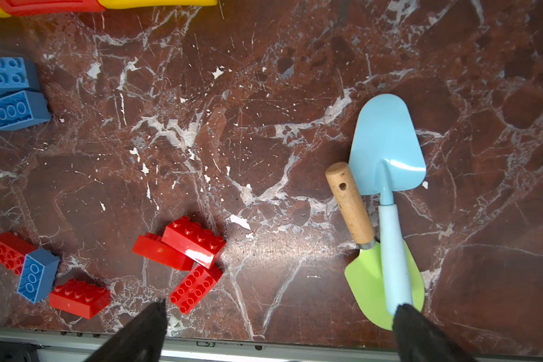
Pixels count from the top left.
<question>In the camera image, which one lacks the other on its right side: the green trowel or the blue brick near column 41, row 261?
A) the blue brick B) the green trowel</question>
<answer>B</answer>
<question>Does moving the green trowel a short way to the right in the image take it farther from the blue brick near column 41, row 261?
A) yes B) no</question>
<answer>A</answer>
